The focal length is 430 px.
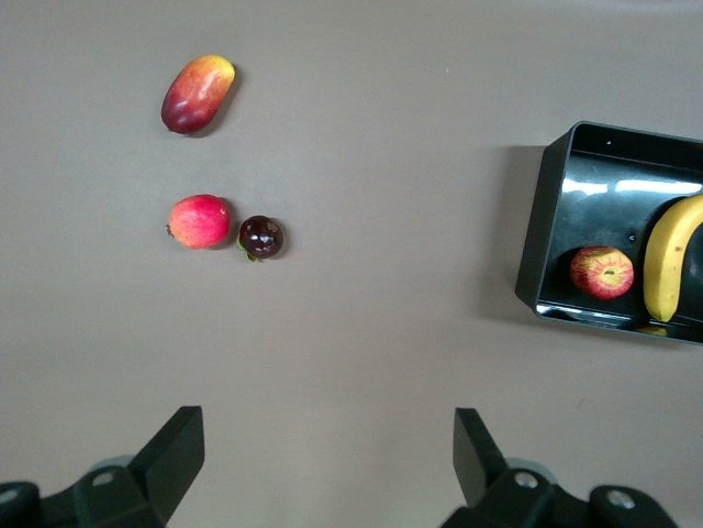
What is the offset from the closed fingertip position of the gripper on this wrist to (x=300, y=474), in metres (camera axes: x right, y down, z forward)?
(-0.075, 0.261, 0.501)

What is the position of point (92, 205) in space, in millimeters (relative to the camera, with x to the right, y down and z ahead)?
(-393, -95, 632)

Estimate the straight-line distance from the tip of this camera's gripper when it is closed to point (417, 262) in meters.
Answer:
0.477

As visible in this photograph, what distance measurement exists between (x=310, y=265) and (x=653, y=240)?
48.4cm

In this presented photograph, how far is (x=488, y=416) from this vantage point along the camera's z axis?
64.4 centimetres

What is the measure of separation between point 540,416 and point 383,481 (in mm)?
261

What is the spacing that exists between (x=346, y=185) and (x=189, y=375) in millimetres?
377

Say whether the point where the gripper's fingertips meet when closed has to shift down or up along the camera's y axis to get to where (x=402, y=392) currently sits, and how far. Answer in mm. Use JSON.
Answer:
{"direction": "down", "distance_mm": 125}

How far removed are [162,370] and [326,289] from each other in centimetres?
28.7

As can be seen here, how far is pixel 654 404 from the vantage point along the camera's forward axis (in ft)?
2.080

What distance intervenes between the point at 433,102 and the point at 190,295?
1.489ft

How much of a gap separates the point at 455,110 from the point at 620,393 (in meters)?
0.485

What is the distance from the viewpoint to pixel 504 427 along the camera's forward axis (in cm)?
64.5

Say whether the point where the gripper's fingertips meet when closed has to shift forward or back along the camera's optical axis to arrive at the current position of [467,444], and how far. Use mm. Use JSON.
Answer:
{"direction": "back", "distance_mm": 34}

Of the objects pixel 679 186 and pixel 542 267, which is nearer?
pixel 542 267

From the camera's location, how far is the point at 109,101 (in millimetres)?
616

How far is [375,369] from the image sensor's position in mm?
643

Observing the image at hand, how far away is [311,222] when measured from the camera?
0.624m

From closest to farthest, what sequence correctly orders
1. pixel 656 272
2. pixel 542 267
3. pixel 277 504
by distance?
pixel 542 267 → pixel 656 272 → pixel 277 504

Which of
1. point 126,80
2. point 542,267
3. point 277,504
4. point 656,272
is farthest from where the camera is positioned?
point 277,504

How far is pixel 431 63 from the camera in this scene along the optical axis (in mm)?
595

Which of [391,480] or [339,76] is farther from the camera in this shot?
[391,480]

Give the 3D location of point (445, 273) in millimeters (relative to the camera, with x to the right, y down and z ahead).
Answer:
(132, 7, 624)

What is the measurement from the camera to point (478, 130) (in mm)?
602

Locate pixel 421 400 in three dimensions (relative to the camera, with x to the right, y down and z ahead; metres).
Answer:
(0.101, 0.200, 0.645)

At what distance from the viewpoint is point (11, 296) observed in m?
0.650
